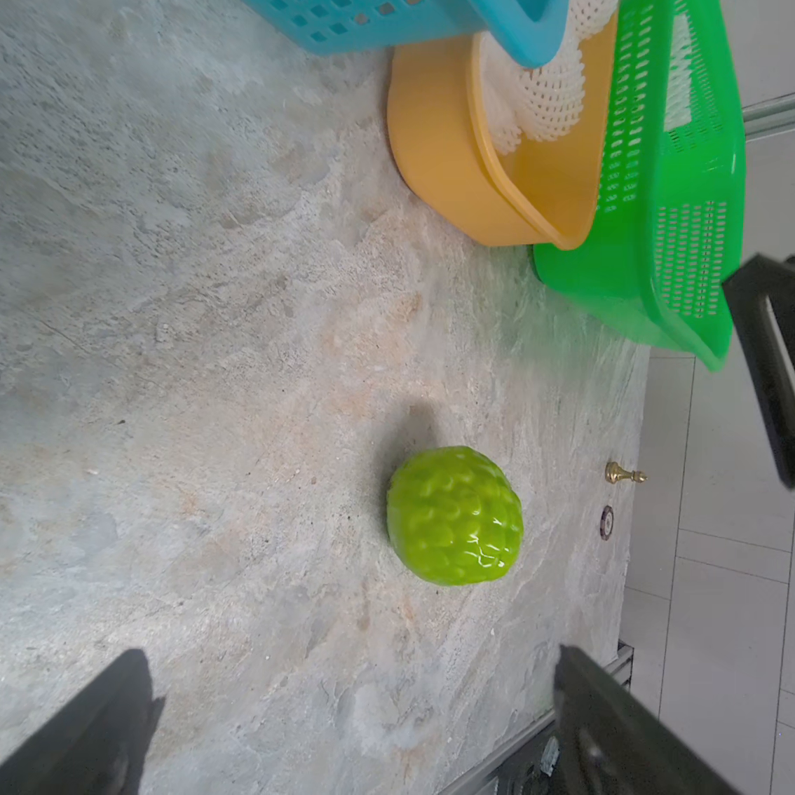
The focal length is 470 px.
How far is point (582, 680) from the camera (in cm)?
8.2
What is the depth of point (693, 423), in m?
0.664
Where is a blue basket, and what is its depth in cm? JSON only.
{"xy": [345, 1], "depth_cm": 17.4}
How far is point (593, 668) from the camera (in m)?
0.084
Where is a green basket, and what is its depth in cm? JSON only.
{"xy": [653, 261], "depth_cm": 30.5}
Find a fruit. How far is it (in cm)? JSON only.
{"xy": [453, 504], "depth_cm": 23.8}
